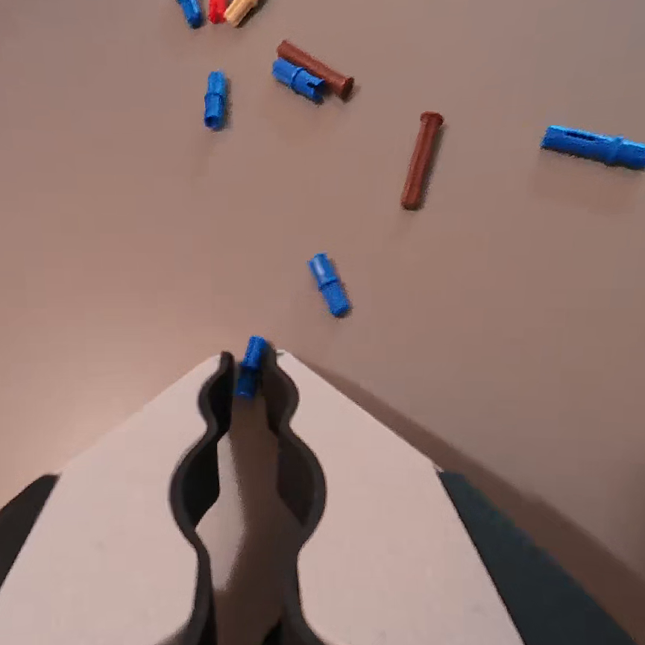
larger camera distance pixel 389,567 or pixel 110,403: pixel 110,403
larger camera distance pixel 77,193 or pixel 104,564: pixel 77,193
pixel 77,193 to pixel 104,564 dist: 131 millimetres
